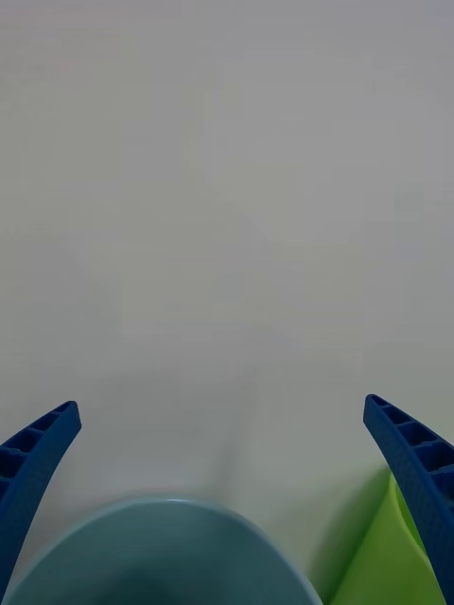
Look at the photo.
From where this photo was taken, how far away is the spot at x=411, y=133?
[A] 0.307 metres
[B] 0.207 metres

[B]

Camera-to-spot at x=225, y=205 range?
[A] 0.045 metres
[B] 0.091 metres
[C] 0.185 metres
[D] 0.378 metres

[C]

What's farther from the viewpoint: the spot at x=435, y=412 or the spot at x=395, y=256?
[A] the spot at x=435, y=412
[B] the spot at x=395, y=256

[A]

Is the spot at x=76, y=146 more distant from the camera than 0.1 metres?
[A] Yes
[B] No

[A]

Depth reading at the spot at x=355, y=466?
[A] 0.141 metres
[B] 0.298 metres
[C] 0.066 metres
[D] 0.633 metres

[B]

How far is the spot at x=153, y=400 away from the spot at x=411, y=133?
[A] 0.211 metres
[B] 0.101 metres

[A]

